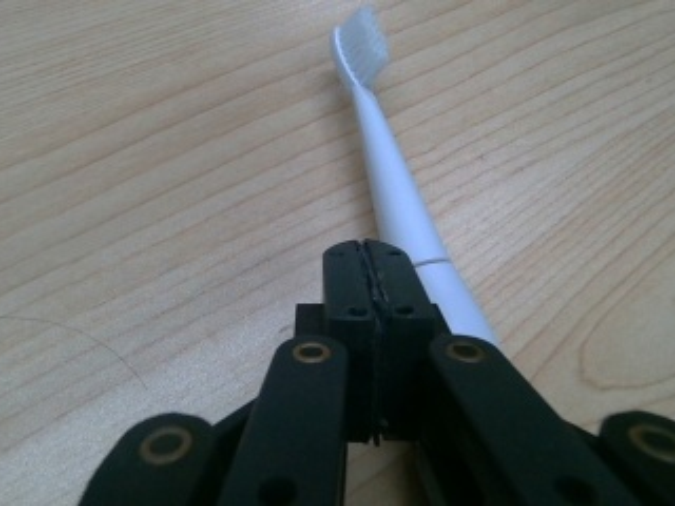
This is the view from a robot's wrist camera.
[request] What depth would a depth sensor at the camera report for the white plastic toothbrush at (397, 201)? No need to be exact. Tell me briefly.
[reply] 10 cm or so.
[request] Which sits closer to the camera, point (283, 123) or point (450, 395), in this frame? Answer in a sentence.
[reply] Point (450, 395) is closer.
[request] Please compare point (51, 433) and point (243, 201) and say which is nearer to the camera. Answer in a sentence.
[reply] The closer one is point (51, 433).
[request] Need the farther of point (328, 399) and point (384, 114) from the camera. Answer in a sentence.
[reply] Point (384, 114), it's more distant.
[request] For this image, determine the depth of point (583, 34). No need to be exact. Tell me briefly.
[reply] Looks like 17 cm.
